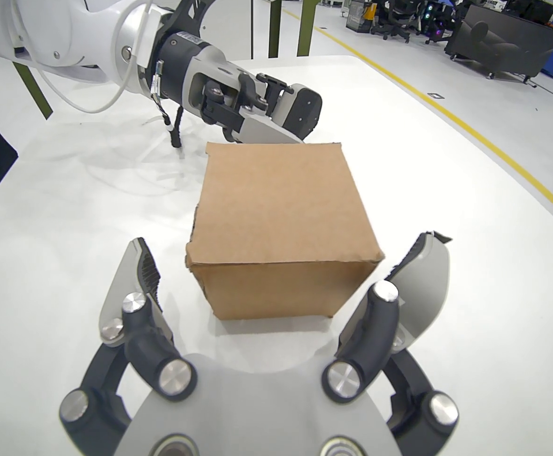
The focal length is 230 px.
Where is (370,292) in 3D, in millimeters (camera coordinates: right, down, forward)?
(32, 22, 78)

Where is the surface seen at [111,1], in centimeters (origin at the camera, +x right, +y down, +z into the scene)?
(-13.4, -18.6, 15.6)

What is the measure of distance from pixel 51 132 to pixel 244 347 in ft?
1.33

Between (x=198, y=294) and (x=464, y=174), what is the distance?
1.013ft

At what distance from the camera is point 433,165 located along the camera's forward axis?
0.26 m

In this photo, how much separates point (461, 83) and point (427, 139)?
9.846ft

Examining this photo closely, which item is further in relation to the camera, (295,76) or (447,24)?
(447,24)

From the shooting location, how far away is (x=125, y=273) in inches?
3.59

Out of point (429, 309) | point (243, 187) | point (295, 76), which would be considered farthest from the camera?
point (295, 76)

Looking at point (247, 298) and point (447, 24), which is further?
point (447, 24)

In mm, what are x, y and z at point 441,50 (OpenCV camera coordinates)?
(2377, -2559, 3027)

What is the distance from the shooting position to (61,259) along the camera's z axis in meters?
0.17

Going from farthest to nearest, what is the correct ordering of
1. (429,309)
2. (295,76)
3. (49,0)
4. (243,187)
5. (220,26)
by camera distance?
(220,26) → (295,76) → (49,0) → (243,187) → (429,309)

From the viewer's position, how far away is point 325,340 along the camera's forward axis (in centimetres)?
14.6

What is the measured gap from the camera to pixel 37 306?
0.15 m

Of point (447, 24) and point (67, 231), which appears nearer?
point (67, 231)

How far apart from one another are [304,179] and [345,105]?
29.5 centimetres

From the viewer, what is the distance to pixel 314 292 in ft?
0.38

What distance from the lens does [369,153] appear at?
0.27 meters

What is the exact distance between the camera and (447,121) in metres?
1.70

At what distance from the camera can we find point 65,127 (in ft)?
0.98

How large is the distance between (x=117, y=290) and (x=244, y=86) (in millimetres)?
153

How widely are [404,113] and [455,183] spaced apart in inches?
6.10
